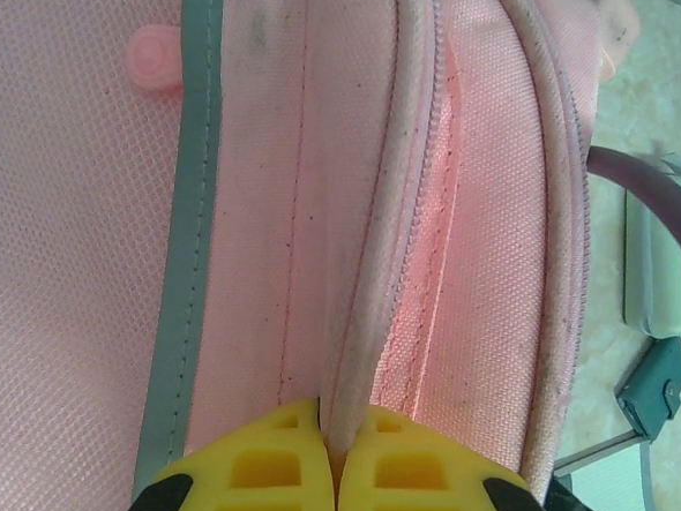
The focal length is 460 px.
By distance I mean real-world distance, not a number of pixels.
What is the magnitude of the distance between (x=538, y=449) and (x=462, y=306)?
1.45 inches

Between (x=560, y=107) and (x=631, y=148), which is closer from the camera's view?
(x=560, y=107)

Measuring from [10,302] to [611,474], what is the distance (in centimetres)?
54.6

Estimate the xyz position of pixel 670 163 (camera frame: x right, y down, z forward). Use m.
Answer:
(0.390, -0.109, 0.539)

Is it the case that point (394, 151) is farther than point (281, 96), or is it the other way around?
point (281, 96)

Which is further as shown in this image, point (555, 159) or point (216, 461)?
point (555, 159)

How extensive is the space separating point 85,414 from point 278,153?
0.302 feet

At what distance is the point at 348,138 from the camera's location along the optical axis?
0.087 metres

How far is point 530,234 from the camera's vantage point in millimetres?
105

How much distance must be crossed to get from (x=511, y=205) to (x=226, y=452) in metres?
0.079

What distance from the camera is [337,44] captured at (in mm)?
91

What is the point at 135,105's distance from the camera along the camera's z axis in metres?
0.127

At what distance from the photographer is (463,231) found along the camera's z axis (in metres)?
0.105

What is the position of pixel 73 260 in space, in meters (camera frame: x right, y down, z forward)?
(-0.076, 0.001, 0.127)

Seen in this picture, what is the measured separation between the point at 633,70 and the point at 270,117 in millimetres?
561

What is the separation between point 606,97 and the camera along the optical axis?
492mm

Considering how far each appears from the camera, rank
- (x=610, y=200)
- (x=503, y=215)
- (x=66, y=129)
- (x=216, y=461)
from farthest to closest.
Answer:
(x=610, y=200), (x=66, y=129), (x=503, y=215), (x=216, y=461)

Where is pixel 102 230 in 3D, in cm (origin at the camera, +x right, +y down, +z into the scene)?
(-6.8, -0.7, 12.7)

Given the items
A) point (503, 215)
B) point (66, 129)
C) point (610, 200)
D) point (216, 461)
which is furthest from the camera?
point (610, 200)

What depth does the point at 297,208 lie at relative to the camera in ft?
0.347

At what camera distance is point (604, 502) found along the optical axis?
0.457m

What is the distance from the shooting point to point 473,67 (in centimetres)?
10.1

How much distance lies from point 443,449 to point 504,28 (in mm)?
92
